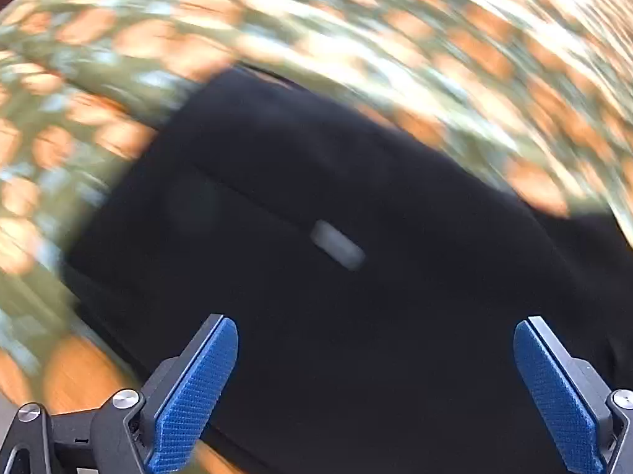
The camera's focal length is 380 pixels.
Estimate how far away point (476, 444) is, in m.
0.166
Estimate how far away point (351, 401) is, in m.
0.160
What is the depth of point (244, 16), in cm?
28.6
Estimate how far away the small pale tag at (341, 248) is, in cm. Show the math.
Physical size ≈ 3.1 cm
Opposite edges: (314, 227), (361, 264)
Apparent size = √((361 − 314)² + (264 − 227)²) = 60 px
Distance = focal length × physical size / apparent size = 380 × 3.1 / 60 = 19.6 cm
